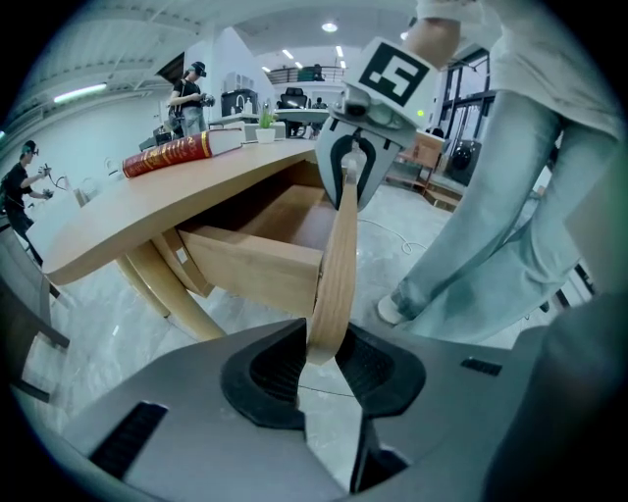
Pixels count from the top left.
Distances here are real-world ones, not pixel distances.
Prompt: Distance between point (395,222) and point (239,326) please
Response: Straight line: 44.7 inches.

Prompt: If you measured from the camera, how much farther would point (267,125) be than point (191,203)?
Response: Point (267,125) is farther by 11.9 inches.

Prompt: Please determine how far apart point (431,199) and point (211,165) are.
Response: About 84.3 inches.

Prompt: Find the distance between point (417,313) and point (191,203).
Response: It's about 21.4 inches.

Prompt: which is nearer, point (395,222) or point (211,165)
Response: That's point (211,165).

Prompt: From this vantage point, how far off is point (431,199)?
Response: I'd say 60.5 inches.

